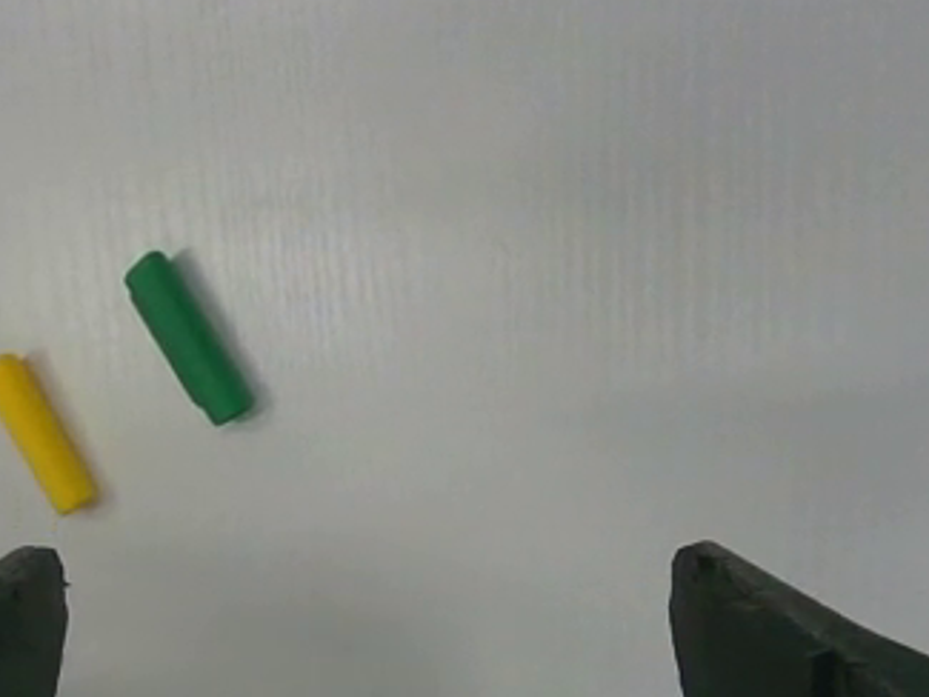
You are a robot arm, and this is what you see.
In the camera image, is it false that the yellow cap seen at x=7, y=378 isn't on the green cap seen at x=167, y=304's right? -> No
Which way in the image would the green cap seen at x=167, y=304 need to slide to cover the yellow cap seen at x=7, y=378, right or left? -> Left
